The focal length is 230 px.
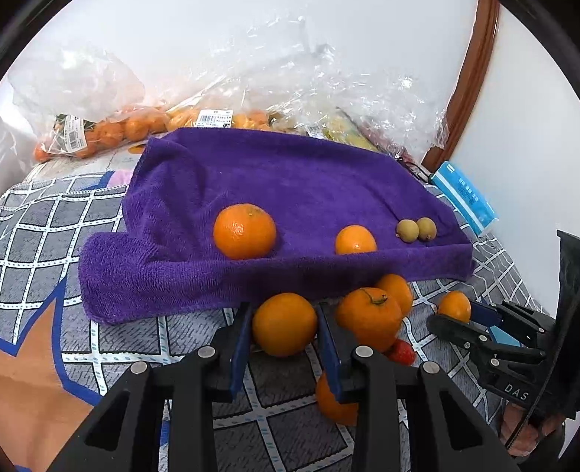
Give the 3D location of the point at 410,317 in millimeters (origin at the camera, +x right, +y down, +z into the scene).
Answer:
(98, 65, 158)

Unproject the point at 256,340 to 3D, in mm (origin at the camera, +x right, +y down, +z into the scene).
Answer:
(-16, 52, 105)

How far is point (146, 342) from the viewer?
9.6 cm

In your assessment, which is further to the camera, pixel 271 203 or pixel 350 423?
pixel 271 203

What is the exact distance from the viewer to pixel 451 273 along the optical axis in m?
0.210

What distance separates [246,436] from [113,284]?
99 millimetres

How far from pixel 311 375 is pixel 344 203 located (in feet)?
0.610

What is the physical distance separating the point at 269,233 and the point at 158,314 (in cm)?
8.6

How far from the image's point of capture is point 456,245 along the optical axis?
0.199m

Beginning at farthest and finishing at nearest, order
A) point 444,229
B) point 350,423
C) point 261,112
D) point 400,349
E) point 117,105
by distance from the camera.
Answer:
point 261,112, point 444,229, point 117,105, point 400,349, point 350,423

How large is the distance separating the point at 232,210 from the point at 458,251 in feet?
0.753

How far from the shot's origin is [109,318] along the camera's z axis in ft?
0.292

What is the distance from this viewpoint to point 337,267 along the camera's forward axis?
0.443 ft

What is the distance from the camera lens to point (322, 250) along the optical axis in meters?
0.184

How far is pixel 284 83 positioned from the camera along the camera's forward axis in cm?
32.4

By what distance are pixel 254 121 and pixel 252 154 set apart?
0.086 m

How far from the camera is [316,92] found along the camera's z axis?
33.7cm

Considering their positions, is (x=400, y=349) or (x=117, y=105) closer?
(x=400, y=349)

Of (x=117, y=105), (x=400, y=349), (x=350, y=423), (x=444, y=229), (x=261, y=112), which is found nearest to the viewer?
(x=350, y=423)

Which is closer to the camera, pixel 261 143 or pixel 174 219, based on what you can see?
pixel 174 219

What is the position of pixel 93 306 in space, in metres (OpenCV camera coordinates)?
(-0.106, 0.036, 0.084)

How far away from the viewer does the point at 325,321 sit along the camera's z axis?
0.317ft

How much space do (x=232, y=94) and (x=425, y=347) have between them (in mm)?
398
